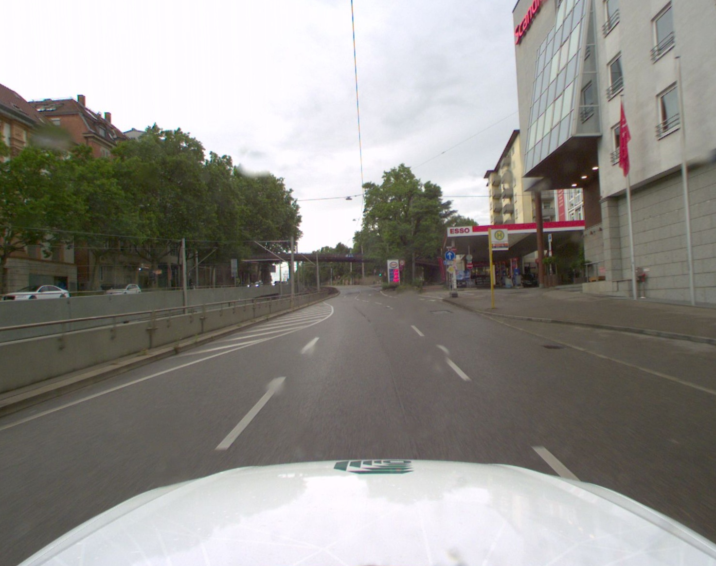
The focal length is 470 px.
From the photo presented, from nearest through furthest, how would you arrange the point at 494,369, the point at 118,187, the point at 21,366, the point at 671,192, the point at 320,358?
the point at 21,366
the point at 494,369
the point at 320,358
the point at 671,192
the point at 118,187

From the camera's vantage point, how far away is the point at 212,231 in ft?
204

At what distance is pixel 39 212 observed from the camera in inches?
1324

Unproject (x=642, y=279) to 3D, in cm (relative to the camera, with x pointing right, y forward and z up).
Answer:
(1173, 1923, 15)

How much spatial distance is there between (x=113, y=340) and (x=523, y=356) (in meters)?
8.16

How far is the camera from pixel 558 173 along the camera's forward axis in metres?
27.6

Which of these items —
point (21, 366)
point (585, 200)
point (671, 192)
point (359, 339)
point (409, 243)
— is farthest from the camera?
point (409, 243)

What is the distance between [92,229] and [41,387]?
129ft

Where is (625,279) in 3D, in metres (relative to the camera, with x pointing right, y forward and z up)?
(11.29, 19.65, 0.14)

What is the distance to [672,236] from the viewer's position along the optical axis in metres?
17.2

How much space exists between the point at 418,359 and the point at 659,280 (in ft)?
45.5

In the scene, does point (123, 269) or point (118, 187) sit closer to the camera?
point (118, 187)

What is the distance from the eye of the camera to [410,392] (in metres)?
6.55

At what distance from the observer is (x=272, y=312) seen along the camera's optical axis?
2475 centimetres

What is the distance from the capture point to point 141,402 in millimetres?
6314

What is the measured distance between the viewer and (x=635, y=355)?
8875 mm

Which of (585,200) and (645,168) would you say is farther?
(585,200)

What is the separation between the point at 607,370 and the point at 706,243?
1119cm

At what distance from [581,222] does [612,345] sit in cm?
4025

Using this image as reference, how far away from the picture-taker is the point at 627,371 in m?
7.60

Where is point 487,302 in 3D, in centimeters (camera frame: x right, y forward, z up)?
(610, 2203, -92)

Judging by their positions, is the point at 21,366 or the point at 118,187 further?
the point at 118,187

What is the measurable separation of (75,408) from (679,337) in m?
11.6
